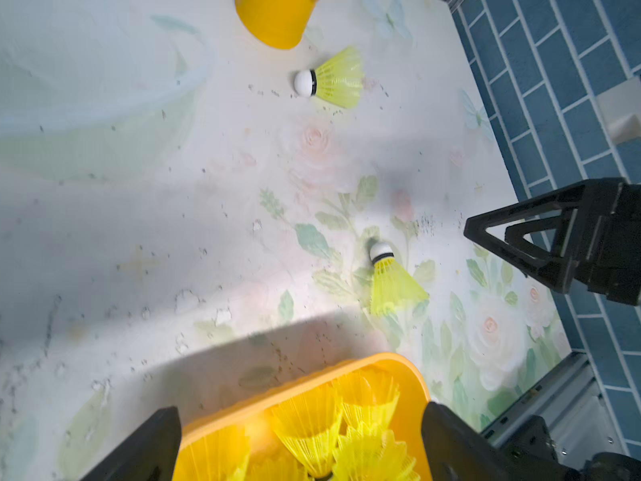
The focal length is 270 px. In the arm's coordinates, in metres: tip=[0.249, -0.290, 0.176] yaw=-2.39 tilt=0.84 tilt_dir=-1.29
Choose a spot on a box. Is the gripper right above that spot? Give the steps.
Box: at (299, 385)
Spot straight below the gripper: (217, 363)
Gap right in the picture: about 0.048 m
Gap up in the picture: about -0.010 m
Picture right, in the arm's axes = (cos(yaw), sin(yaw)) = (cos(-2.39), sin(-2.39)) = (-0.731, -0.683)
Picture up, in the arm's axes = (-sin(yaw), cos(yaw)) = (0.683, -0.731)
Move = gap right * picture right + gap up * picture up = 0.048 * (-0.731, -0.683) + (-0.010) * (0.683, -0.731) = (-0.042, -0.025) m
New position = tip + move = (0.249, -0.290) + (-0.042, -0.025) = (0.207, -0.315) m
Distance to move = sqrt((-0.042)^2 + (-0.025)^2) = 0.049 m
Lined up (within 0.02 m)? 0.049 >= 0.02, so no
